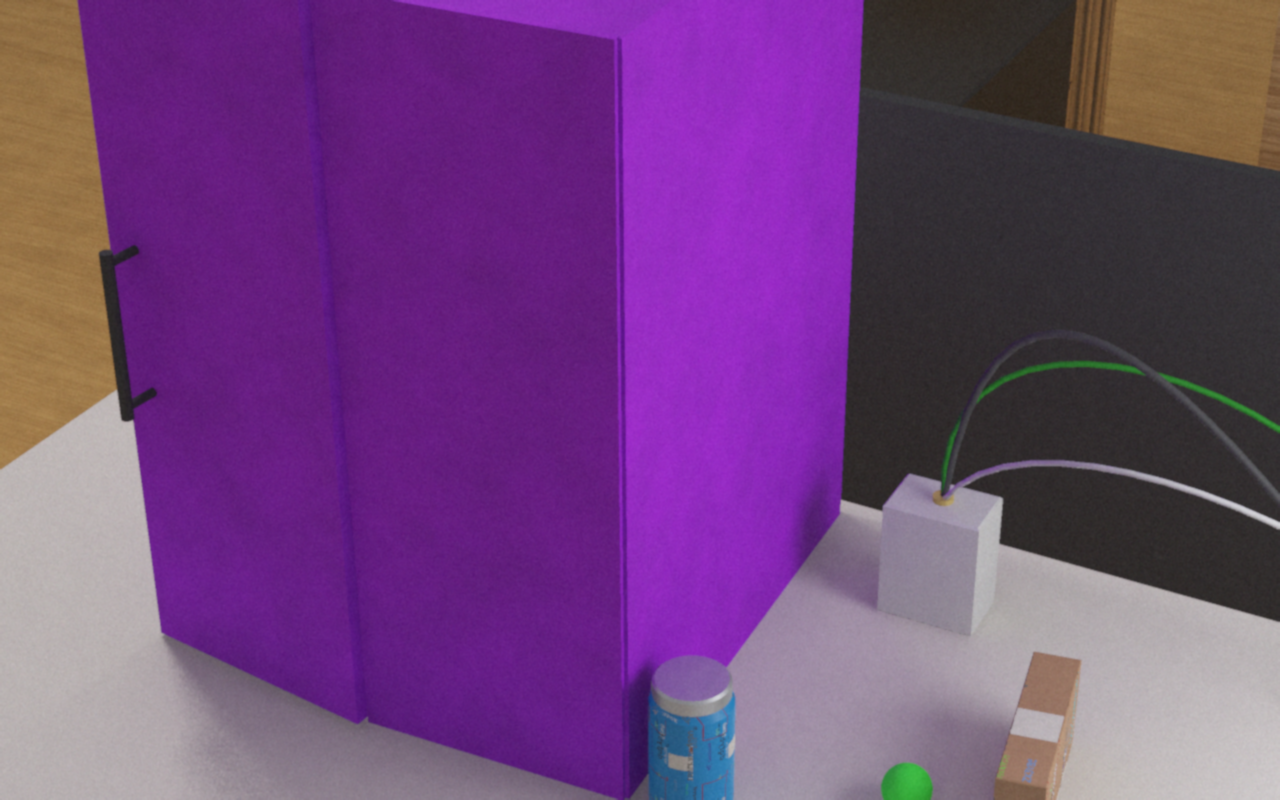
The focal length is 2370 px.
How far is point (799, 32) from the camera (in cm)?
182.6
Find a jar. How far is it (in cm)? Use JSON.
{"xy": [691, 730], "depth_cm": 177.2}
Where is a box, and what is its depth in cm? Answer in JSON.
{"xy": [1040, 731], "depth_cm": 179.0}
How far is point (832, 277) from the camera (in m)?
2.028
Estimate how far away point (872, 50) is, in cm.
314.0
